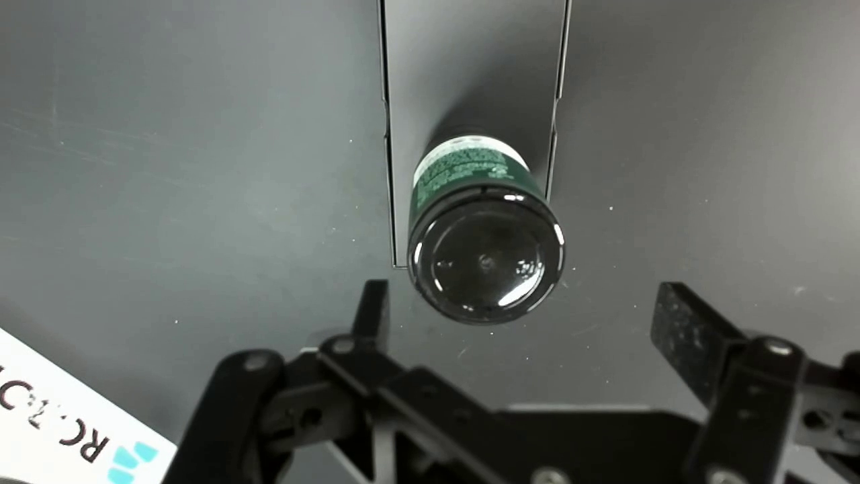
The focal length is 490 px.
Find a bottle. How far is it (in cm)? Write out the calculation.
Pixel: (485, 264)
Opposite edges: (410, 223), (561, 231)
Apparent span = sqrt((561 - 410)^2 + (231 - 223)^2) = 151 px
Actual span ≈ 6.0 cm
Distance = focal length * actual span / apparent span = 490 * 6.0 / 151 = 19.5 cm
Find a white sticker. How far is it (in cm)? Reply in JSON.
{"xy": [72, 441], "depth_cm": 44.5}
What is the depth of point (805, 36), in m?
0.339
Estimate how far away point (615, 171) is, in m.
0.384
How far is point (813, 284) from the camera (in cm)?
43.2
